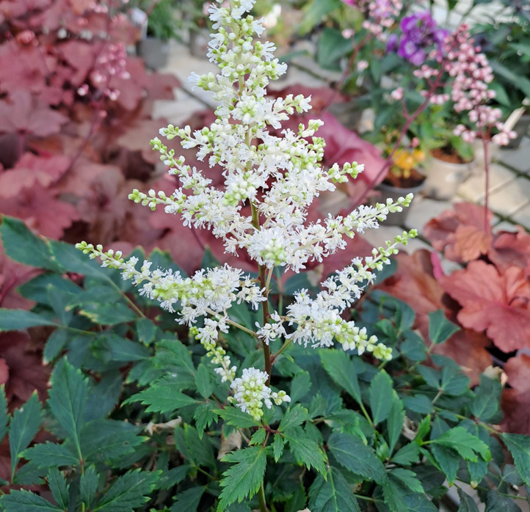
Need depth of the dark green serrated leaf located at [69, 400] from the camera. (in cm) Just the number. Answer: 52.0
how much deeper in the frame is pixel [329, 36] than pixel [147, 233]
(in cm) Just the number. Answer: 26.4
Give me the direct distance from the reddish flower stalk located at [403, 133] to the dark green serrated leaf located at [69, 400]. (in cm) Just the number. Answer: 43.7
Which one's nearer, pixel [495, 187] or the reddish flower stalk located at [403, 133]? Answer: reddish flower stalk located at [403, 133]
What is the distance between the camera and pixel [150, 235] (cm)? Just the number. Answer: 73.5
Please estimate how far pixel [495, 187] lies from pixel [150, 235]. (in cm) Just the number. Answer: 56.4
